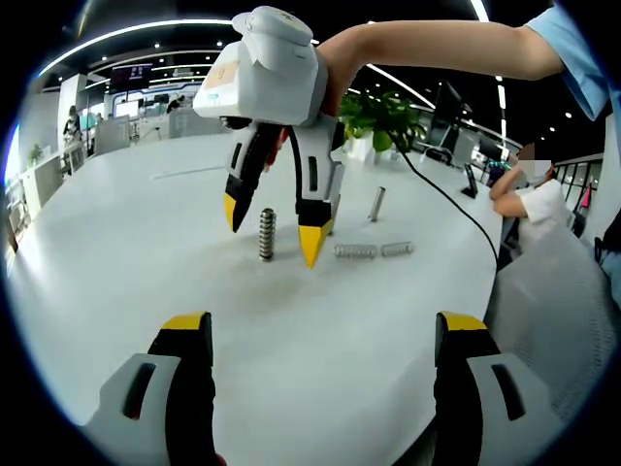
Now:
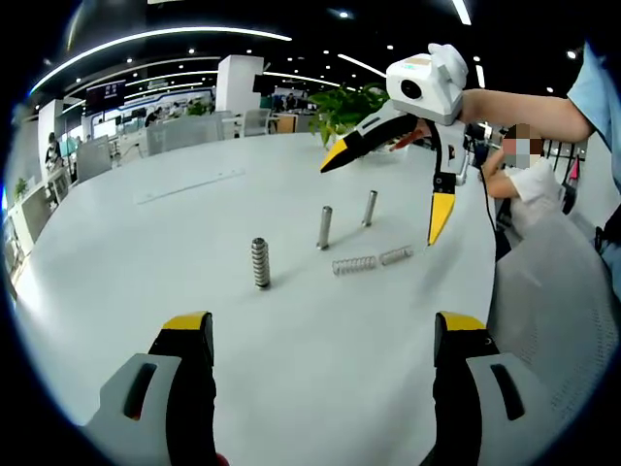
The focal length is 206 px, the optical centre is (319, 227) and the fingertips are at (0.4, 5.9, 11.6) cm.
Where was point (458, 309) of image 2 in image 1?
[458, 309]
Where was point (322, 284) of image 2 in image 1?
[323, 264]
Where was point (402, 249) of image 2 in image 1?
[403, 244]
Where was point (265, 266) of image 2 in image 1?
[271, 237]
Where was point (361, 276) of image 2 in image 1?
[361, 263]
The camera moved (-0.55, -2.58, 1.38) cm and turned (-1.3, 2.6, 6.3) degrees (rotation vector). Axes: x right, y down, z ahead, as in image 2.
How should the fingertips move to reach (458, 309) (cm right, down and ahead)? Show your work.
Same point in image 1: (458, 309)
Lens distortion: too large to triangulate
Depth by eye ≈ 18.7 cm
Right of the camera ≈ 16.3 cm
Down from the camera ≈ 9.6 cm
Offset = (right, down, depth) - fingertips = (16.3, 9.6, 18.7) - (0.4, 5.9, 11.6) = (15.9, 3.7, 7.1) cm
Between the fingers? no
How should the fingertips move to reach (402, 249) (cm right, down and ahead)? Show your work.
Same point in image 1: (403, 244)
Lens distortion: too large to triangulate
Depth by eye ≈ 26.0 cm
Right of the camera ≈ 11.1 cm
Down from the camera ≈ 3.1 cm
Offset = (right, down, depth) - fingertips = (11.1, 3.1, 26.0) - (0.4, 5.9, 11.6) = (10.7, -2.8, 14.4) cm
Between the fingers? no
